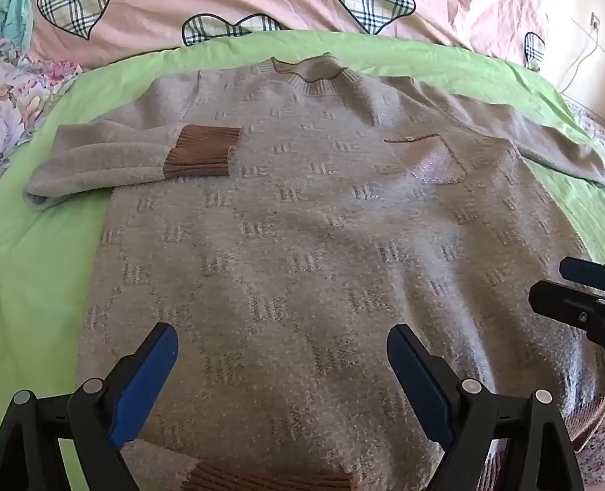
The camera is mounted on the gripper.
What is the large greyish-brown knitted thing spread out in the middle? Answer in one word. Sweater
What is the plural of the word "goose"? Geese
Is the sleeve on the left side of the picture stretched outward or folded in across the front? Folded in across the front
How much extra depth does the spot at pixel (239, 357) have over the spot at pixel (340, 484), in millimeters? 49 millimetres
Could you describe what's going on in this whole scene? A greyish-brown knitted garment with brown ribbed cuffs is spread out on a light green cloth. Behind it is pink fabric decorated with plaid hearts, and some floral fabric shows at the left. Black and blue gripper fingers reach in from the bottom and the right edge.
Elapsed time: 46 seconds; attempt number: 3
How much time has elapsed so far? 46 seconds
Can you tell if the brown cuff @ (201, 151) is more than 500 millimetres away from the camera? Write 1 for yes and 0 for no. 0
